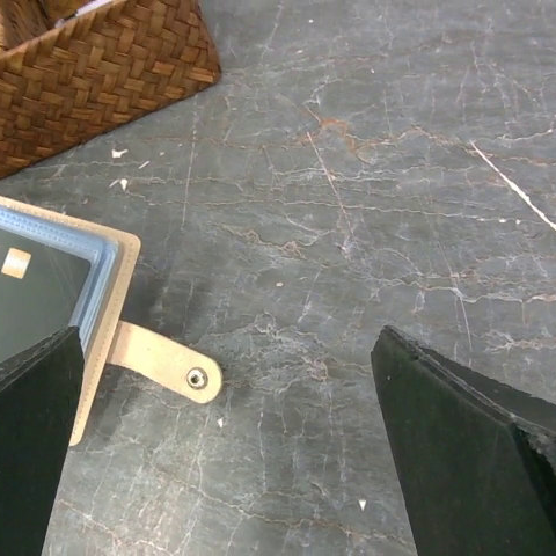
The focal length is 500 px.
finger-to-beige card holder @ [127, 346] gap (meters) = 0.087
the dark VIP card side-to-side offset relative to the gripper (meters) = left by 0.087
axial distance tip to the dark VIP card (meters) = 0.042
